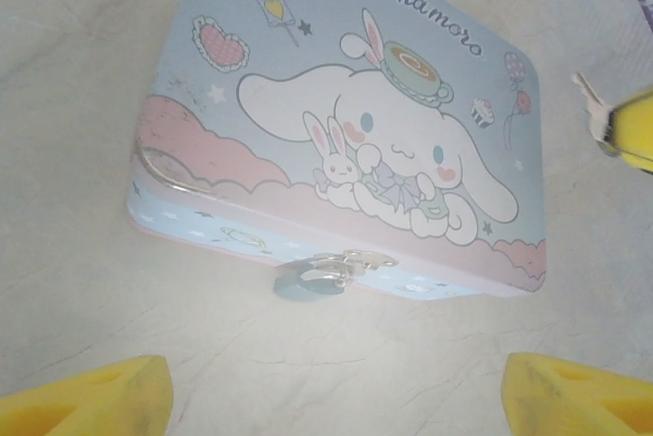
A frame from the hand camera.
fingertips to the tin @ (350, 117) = 9.4 cm
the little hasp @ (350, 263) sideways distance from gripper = 0.6 cm to the right
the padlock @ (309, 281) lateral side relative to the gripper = left
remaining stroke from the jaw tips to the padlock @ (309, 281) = 8.1 cm
